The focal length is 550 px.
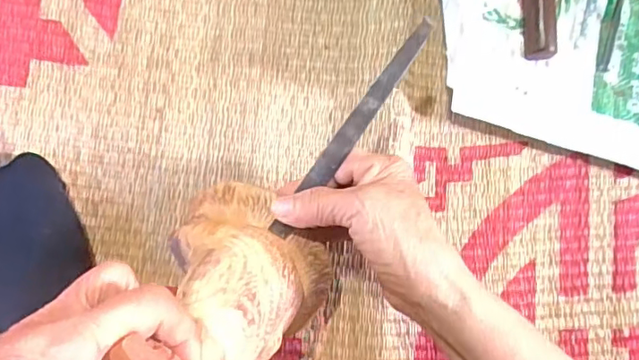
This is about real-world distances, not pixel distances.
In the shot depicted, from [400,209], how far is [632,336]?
229mm

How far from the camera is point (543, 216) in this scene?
410 mm

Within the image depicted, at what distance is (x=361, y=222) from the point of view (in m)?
0.311

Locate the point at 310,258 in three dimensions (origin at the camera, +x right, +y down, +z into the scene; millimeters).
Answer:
(-5, 50, 350)

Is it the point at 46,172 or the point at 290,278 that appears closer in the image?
the point at 290,278

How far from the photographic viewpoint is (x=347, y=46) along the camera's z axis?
0.423 metres

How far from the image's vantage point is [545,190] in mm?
411

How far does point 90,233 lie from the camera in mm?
418

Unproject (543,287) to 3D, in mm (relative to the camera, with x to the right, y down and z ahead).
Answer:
(167, 80, 408)

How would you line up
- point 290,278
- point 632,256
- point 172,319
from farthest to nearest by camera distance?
point 632,256
point 290,278
point 172,319

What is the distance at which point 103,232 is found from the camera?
1.374ft

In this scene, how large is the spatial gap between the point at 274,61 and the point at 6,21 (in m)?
0.204

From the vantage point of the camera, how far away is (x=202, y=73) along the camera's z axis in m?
0.425

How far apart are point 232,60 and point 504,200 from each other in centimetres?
23.0

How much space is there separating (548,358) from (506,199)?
0.491 ft

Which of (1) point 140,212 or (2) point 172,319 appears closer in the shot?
(2) point 172,319

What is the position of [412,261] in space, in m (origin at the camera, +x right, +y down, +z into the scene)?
(0.051, 0.044, 0.301)

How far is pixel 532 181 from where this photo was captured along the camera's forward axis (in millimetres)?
412

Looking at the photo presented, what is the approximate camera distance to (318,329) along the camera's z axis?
0.409 metres

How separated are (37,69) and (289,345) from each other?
0.282m

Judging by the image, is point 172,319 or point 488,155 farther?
point 488,155

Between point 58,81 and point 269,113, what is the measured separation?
0.532 feet

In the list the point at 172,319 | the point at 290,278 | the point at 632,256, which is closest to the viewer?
the point at 172,319
